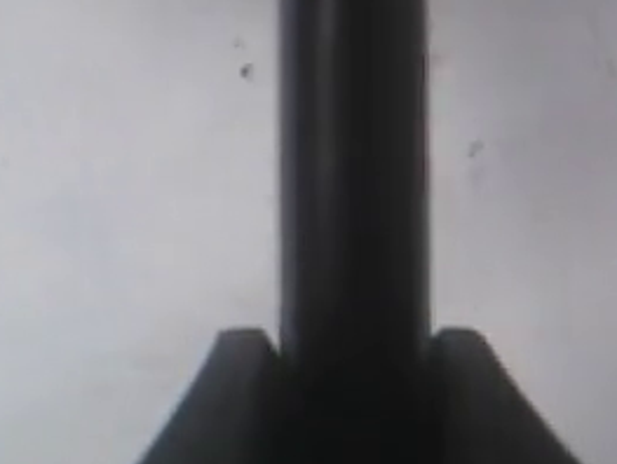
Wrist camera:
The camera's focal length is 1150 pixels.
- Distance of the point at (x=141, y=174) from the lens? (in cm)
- 15 centimeters
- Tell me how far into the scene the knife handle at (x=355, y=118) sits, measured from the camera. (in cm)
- 12 centimeters
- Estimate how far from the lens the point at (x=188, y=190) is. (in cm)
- 15 centimeters
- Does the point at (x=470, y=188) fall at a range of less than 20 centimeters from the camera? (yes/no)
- yes
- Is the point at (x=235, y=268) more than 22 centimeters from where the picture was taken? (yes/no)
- no
